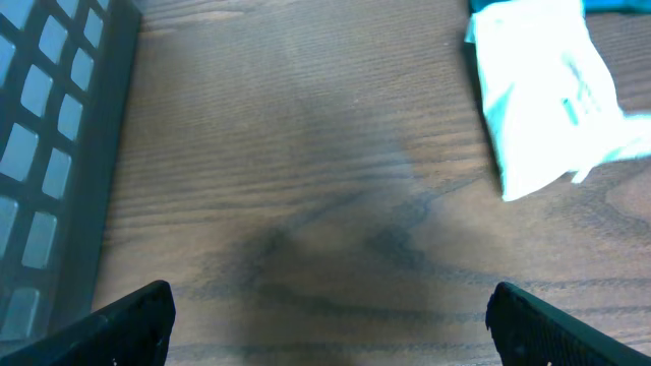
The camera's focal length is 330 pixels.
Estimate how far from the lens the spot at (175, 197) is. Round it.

Depth: 22 cm.

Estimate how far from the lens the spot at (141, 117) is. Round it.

Depth: 25 cm.

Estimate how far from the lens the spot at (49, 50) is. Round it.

Depth: 18 cm.

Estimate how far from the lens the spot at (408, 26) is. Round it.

Depth: 25 cm.

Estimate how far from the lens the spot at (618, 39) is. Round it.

Depth: 22 cm.

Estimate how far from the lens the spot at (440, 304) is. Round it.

Depth: 17 cm.

